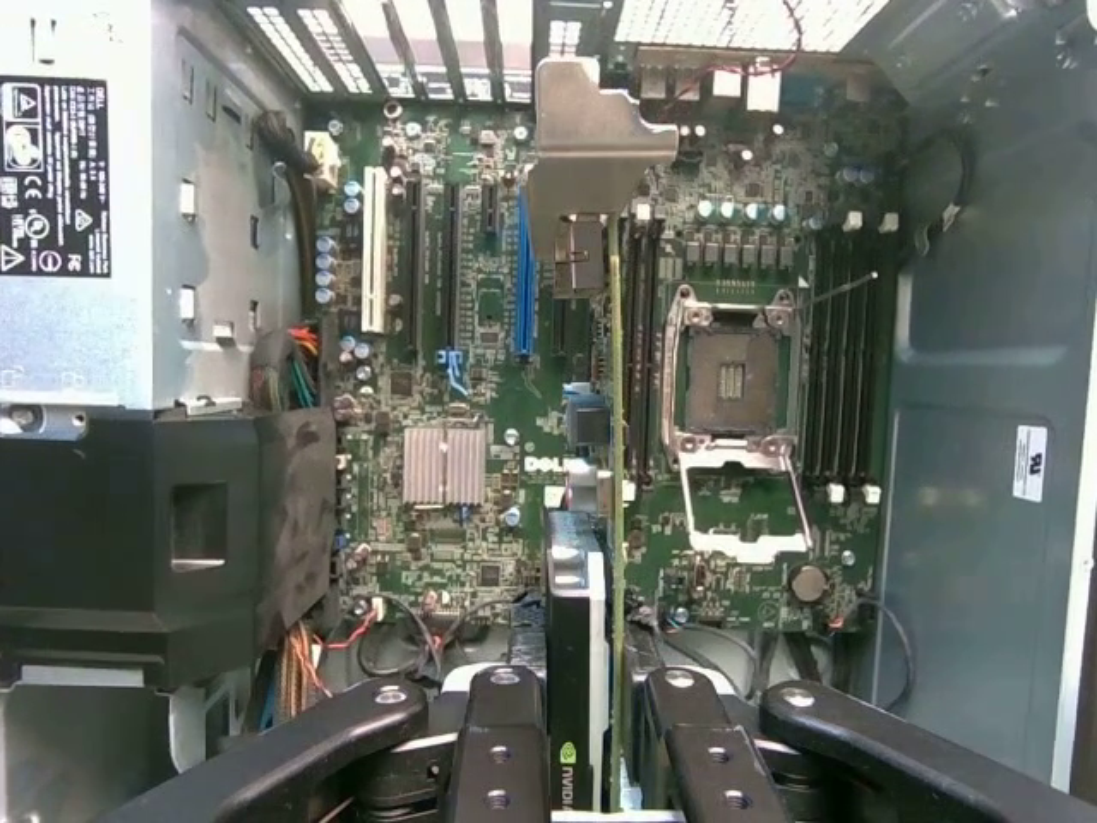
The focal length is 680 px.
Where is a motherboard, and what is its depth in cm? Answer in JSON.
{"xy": [467, 393], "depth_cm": 36.6}
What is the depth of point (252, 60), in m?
0.297
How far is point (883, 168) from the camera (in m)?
0.370
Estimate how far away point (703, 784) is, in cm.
7.7
